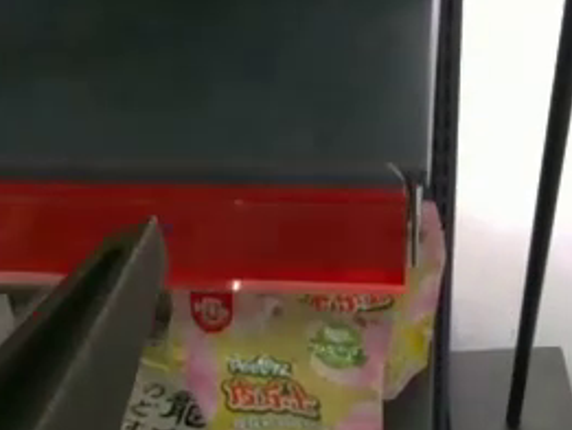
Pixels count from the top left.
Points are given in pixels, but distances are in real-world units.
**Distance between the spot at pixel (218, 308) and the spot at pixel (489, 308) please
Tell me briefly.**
Roughly 83.3 cm in a straight line.

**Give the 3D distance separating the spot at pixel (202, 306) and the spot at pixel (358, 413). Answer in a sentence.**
That's roughly 13.5 cm.

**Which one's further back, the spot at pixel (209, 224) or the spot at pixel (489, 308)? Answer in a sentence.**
The farther one is the spot at pixel (489, 308).

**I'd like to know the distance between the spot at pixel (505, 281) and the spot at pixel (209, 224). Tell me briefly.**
Looks like 110.2 cm.

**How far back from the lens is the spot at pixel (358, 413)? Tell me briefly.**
Approximately 49.1 cm.

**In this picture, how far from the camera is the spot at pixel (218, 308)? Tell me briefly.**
Roughly 51.8 cm.

